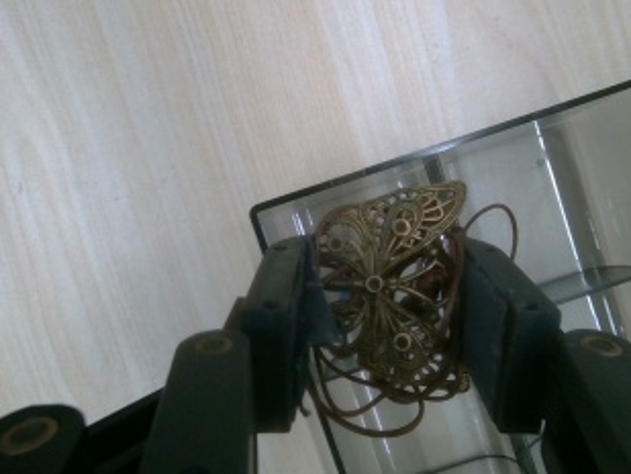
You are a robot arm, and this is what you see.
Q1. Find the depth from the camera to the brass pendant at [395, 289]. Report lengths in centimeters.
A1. 9.9 centimeters

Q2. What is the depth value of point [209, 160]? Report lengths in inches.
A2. 6.9 inches

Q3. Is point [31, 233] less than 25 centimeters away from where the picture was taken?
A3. Yes

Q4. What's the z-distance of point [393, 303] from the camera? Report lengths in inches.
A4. 3.8 inches

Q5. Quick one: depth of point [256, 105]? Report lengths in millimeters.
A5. 173 millimeters

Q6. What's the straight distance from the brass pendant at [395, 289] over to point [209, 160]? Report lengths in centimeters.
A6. 10.5 centimeters

